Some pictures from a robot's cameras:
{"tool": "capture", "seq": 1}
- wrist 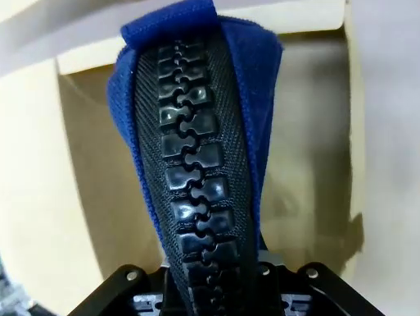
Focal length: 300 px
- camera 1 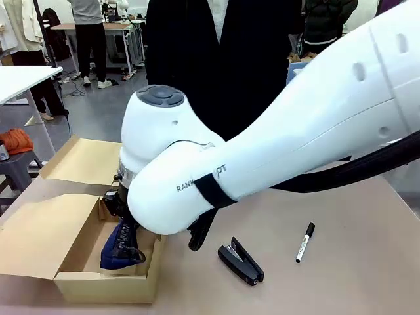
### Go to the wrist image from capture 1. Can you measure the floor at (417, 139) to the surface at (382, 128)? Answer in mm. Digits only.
30

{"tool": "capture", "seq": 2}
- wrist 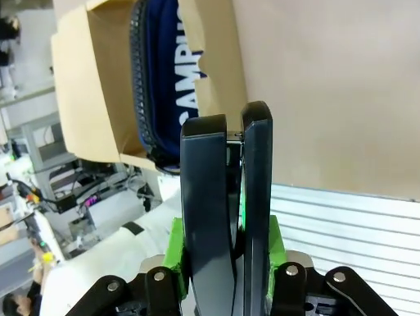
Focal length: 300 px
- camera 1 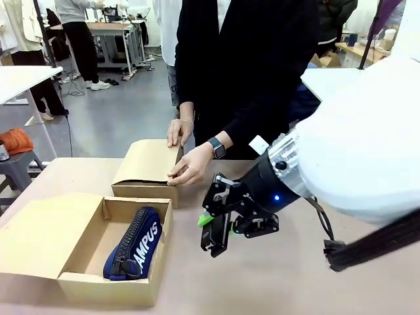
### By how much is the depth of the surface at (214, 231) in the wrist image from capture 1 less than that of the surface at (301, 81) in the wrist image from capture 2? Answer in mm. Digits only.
228

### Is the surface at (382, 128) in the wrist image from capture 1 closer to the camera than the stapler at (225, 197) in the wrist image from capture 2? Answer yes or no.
no

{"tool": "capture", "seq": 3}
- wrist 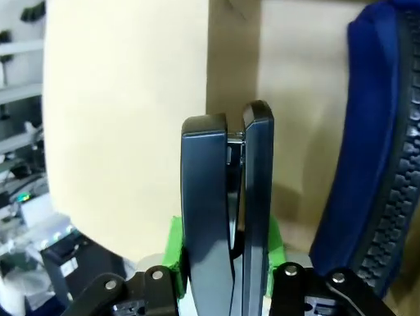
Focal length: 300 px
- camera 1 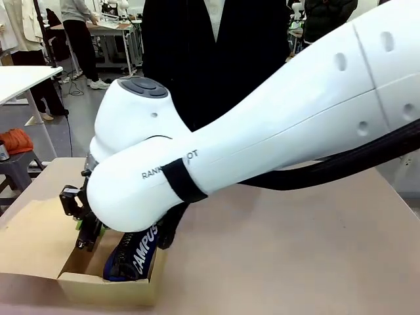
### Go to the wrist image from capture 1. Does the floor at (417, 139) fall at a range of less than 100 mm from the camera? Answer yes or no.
no

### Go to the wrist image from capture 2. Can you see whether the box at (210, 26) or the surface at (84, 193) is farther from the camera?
surface at (84, 193)

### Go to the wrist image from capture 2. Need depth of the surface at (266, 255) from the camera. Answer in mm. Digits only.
120

